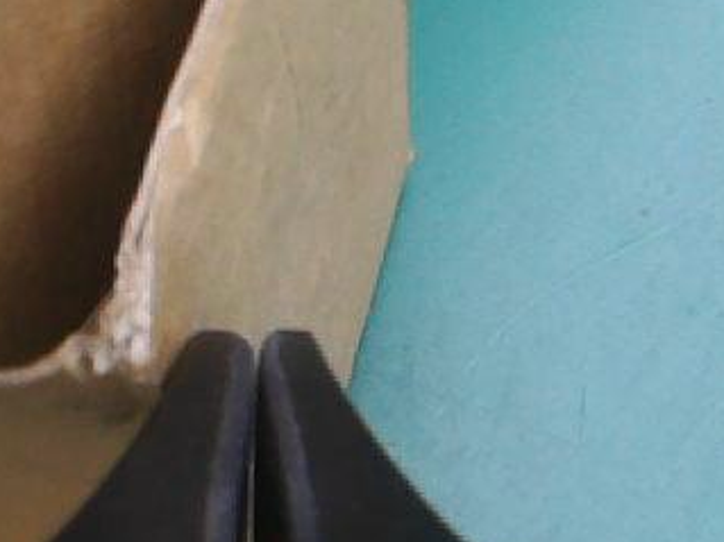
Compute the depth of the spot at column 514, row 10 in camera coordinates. around 325 mm
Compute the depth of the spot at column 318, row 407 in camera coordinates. around 102 mm
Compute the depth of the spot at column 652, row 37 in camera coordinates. around 322 mm
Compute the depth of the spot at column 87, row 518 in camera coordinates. around 83 mm
